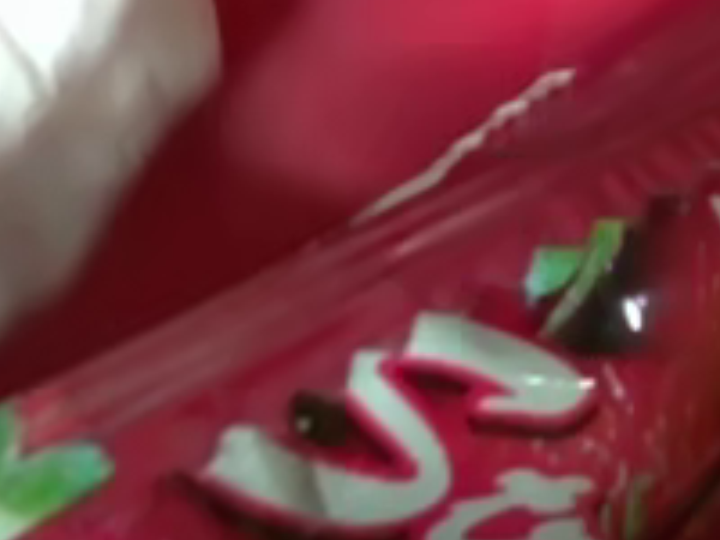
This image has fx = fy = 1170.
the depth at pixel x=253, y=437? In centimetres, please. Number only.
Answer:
7.0
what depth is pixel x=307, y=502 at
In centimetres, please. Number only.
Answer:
7.0
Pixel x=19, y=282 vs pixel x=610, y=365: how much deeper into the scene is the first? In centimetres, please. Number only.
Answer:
2.7
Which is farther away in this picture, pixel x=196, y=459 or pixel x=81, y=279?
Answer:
pixel x=81, y=279
